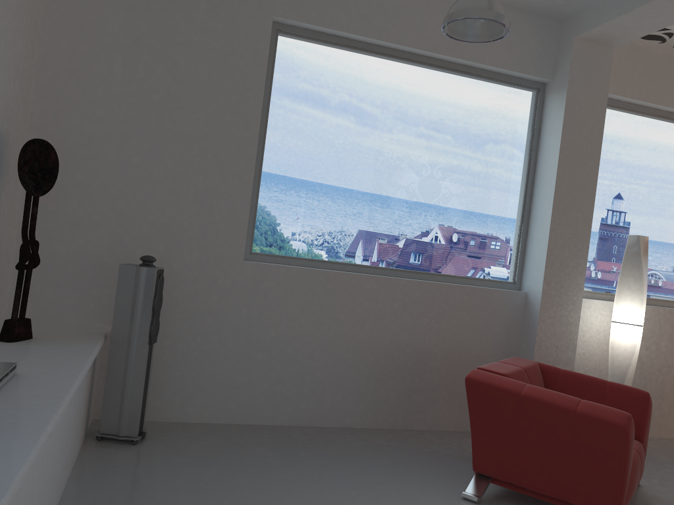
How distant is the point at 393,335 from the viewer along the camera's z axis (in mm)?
4613

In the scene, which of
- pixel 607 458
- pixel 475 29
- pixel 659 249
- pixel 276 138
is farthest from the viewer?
pixel 659 249

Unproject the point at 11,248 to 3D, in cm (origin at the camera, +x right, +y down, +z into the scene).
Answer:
(-210, -2, 377)

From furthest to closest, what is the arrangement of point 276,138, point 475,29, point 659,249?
point 659,249, point 276,138, point 475,29

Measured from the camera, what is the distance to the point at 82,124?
3.93 metres

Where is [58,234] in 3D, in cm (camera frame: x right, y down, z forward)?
(-187, -12, 391)

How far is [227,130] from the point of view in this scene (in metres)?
4.19

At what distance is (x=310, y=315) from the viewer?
4418 millimetres

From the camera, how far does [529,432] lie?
334cm

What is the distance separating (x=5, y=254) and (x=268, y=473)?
2116 mm

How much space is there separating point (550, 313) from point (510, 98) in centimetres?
184

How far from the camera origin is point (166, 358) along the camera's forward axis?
4141 mm

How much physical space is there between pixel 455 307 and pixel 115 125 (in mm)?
2905

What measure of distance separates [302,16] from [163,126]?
1311mm

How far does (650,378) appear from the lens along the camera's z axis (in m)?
5.33

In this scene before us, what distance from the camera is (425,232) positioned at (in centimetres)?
479

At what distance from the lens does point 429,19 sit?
459 centimetres

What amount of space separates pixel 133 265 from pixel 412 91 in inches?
101

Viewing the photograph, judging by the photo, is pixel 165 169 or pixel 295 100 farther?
pixel 295 100

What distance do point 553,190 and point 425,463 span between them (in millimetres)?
2394

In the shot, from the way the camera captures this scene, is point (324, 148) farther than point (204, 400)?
Yes

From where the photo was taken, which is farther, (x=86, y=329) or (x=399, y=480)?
(x=86, y=329)

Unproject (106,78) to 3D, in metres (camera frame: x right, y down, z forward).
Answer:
(-1.56, -1.18, 3.96)
